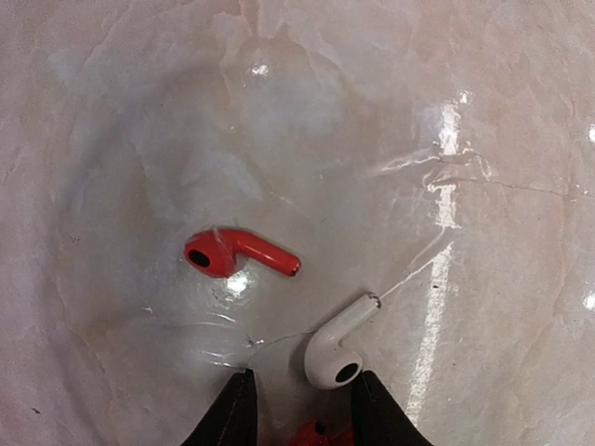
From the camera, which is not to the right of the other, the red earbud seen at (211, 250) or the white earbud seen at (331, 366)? The red earbud
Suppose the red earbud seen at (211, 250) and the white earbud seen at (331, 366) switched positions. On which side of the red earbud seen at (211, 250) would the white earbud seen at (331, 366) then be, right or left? Left
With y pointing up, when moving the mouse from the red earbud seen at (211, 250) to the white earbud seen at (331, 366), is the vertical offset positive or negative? Negative
